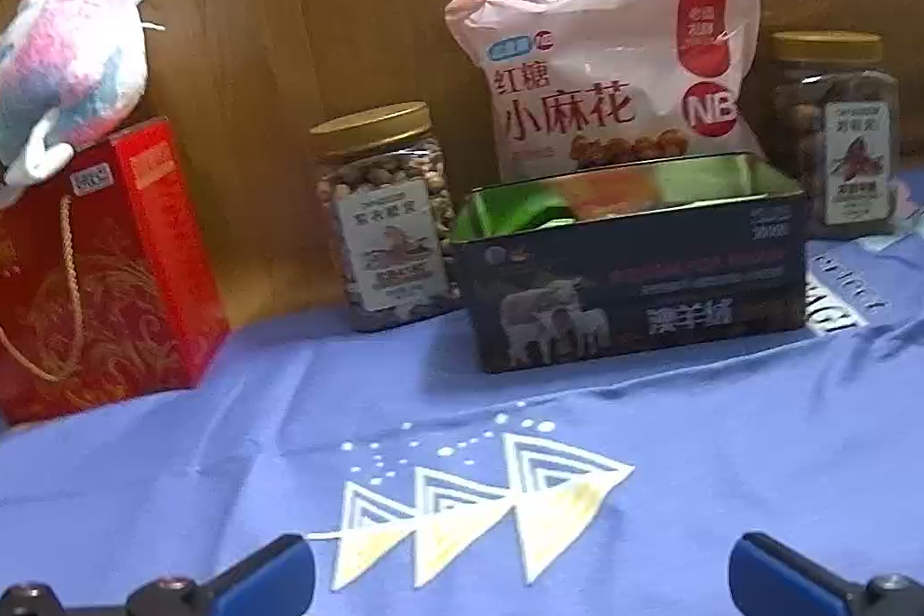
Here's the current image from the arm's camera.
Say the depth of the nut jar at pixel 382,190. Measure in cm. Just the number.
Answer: 44.1
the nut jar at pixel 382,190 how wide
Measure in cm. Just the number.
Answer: 8.9
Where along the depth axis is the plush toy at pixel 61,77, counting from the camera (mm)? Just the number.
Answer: 318
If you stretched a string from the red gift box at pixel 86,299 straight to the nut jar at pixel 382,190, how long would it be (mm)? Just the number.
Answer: 240
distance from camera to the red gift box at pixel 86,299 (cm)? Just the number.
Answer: 40.9
